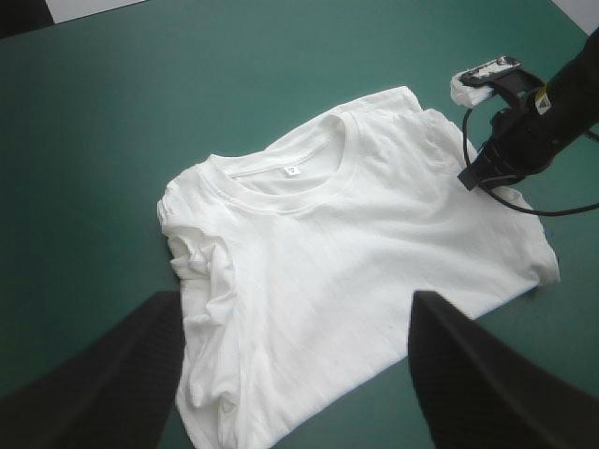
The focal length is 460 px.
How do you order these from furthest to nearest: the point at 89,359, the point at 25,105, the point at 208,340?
the point at 25,105
the point at 208,340
the point at 89,359

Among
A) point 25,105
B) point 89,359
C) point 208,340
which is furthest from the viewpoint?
point 25,105

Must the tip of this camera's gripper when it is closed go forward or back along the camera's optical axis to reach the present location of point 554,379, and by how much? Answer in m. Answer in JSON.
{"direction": "back", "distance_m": 0.041}

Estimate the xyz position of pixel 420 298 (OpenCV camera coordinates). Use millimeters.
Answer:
(30, 23, 110)

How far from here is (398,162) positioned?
1.797 feet

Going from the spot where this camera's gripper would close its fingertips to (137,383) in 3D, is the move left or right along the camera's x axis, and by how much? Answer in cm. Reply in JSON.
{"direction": "left", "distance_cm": 3.2}

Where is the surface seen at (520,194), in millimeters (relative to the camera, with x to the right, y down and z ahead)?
(264, -9, 548)

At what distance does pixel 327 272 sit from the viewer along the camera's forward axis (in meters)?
0.478

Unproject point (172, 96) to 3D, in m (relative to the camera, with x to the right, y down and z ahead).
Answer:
(-0.151, -0.128, 0.569)

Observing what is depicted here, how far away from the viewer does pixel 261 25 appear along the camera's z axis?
64.3 centimetres

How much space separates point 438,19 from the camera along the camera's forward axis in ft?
2.279

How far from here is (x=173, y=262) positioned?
0.447 metres

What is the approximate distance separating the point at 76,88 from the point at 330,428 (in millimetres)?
469

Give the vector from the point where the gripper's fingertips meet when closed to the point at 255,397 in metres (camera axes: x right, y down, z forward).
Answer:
(-0.037, 0.141, 0.290)

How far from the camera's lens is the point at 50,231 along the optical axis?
47.0 centimetres

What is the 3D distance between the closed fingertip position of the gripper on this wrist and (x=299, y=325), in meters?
0.340

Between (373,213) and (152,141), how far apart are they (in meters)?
0.266

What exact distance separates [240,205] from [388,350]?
21.1 centimetres

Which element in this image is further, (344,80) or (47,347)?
(344,80)

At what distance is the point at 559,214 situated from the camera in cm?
54.0

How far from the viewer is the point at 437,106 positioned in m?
0.613

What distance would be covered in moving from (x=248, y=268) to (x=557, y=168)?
41.2 centimetres

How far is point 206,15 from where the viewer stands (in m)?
0.640

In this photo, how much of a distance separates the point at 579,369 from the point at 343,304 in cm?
24.6

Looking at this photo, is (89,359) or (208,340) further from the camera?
(208,340)

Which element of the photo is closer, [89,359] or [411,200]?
[89,359]

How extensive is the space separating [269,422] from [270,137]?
31.1 cm
